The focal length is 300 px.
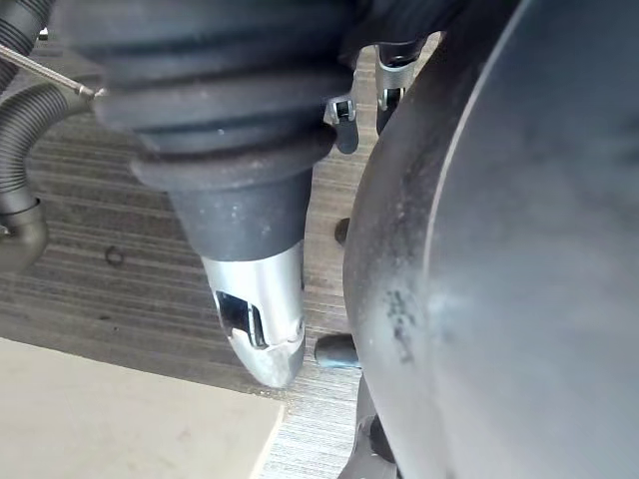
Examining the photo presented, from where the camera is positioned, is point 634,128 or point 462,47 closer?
point 634,128

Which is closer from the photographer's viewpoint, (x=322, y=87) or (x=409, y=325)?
(x=322, y=87)

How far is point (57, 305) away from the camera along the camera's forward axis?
0.741 metres

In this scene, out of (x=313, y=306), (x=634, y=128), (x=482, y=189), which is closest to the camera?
(x=634, y=128)

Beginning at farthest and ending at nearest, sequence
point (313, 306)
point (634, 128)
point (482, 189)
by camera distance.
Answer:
point (313, 306), point (482, 189), point (634, 128)

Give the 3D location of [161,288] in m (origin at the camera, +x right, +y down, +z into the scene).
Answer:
(-0.353, 0.088, 0.711)

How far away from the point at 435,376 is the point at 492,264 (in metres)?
0.027

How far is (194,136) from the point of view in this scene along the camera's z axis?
0.048 m

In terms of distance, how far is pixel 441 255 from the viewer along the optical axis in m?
0.067

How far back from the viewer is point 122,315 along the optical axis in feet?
2.372

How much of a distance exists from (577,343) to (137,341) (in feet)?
2.742

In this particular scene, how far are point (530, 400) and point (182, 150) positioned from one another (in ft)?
0.264

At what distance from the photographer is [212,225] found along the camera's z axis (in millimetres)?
57

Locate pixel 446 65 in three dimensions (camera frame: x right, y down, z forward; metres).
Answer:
(0.031, -0.042, 0.069)

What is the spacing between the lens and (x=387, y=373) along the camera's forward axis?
7.5 cm

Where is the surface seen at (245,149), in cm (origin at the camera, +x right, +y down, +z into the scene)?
(-1.1, -1.7, 5.0)

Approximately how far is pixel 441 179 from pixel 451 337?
0.034m

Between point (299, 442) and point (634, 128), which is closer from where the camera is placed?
point (634, 128)

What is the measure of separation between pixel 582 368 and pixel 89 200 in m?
0.882

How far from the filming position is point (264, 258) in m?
0.062

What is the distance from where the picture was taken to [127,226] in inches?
27.63

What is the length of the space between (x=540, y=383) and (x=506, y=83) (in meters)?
0.058

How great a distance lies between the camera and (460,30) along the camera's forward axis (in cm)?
6.5
